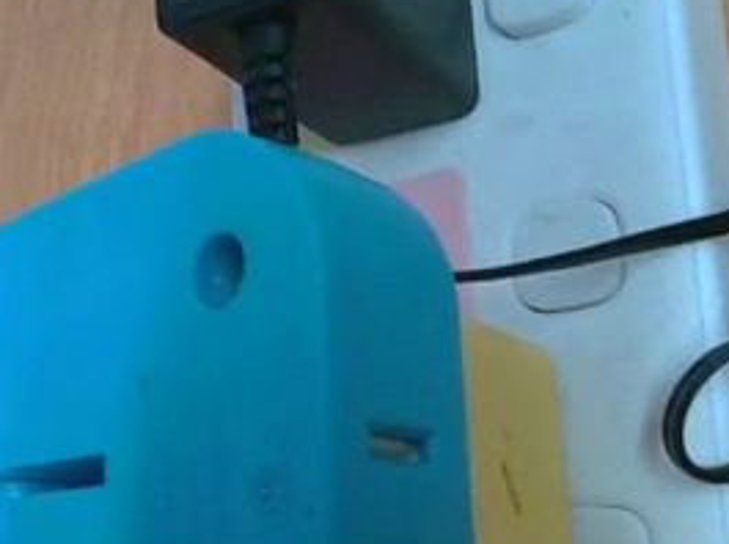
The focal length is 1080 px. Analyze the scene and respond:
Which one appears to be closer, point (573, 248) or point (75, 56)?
point (573, 248)

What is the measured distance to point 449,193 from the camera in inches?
6.39

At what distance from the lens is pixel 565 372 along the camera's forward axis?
5.88 inches

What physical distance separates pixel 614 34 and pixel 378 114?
0.111 feet

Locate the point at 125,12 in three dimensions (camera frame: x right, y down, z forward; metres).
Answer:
(-0.059, -0.064, 0.261)

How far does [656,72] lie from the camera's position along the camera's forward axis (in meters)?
0.153

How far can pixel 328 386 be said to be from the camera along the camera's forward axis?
0.242 ft

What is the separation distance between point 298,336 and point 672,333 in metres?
0.081

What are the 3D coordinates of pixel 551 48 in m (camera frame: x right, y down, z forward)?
(0.026, -0.032, 0.160)

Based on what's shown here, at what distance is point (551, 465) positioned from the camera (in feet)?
0.455

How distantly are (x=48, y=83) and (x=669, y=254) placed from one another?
0.180m

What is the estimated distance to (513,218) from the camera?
0.515 feet

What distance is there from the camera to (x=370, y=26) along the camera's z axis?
0.444ft

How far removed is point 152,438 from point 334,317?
0.73 inches

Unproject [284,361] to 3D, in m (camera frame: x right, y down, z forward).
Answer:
(-0.006, 0.006, 0.076)

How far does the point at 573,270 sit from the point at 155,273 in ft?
0.261

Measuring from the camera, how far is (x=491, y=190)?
6.27 inches

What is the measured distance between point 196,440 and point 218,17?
6.8 cm

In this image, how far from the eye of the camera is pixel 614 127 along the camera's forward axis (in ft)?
0.503
